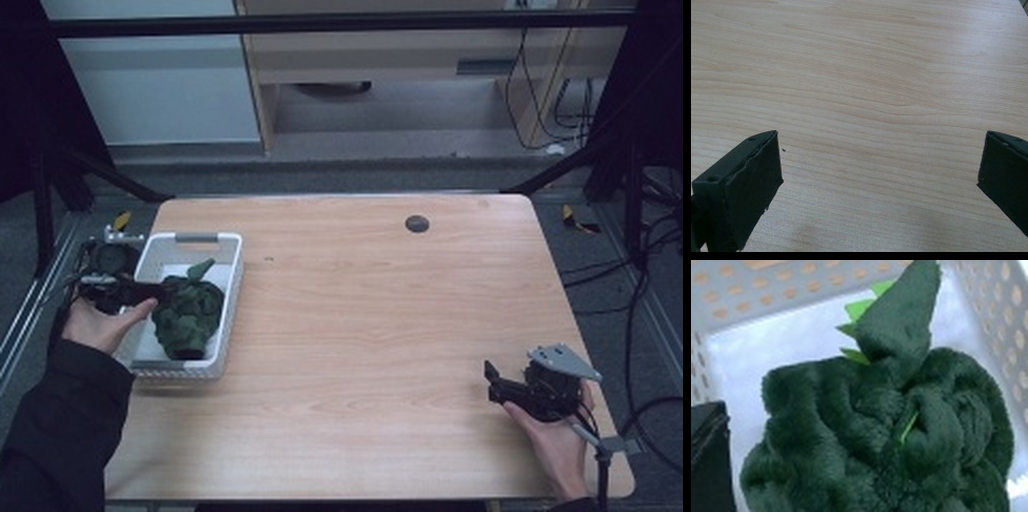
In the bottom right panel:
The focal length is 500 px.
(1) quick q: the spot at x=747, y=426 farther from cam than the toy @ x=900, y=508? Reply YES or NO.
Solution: YES
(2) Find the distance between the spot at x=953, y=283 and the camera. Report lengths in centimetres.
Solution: 29.6 cm, roughly.
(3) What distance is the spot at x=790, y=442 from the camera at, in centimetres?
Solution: I'd estimate 17.4 cm.
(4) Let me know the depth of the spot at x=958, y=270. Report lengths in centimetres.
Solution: Depth: 29.4 cm.
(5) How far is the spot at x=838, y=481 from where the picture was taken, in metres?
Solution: Approximately 0.163 m.
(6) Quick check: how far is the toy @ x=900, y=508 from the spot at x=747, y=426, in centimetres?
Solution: Close to 13.2 cm.
